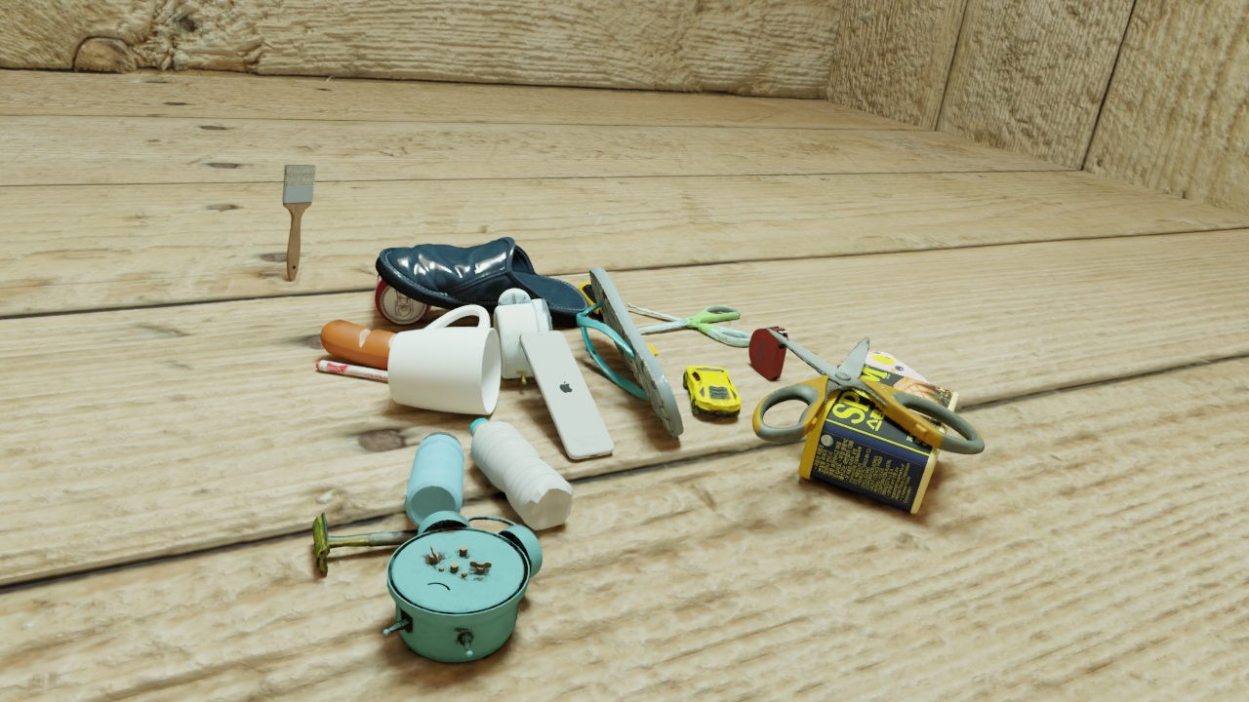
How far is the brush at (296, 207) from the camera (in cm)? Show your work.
Opposite edges: (300, 165), (293, 280)
True size across the view ≈ 14.0 cm
Apparent size = √((300 − 293)² + (280 − 165)²) = 115 px
Focal length ≈ 900 px
Depth = focal length × true size / apparent size = 900 × 14.0 / 115 = 109.6 cm
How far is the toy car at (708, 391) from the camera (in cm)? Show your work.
Opposite edges: (684, 388), (735, 388)
True size across the view ≈ 5.2 cm
Apparent size = 735 − 684 = 51 px
Depth = focal length × true size / apparent size = 900 × 5.2 / 51 = 91.8 cm
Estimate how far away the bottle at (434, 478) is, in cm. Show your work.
Opposite edges: (424, 437), (419, 525)
True size across the view ≈ 6.8 cm
Apparent size = √((424 − 419)² + (525 − 437)²) = 88 px
Depth = focal length × true size / apparent size = 900 × 6.8 / 88 = 69.5 cm
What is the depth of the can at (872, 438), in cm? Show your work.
Opposite edges: (808, 433), (931, 474)
True size across the view ≈ 11.7 cm
Apparent size = √((931 − 808)² + (474 − 433)²) = 130 px
Depth = focal length × true size / apparent size = 900 × 11.7 / 130 = 81.0 cm
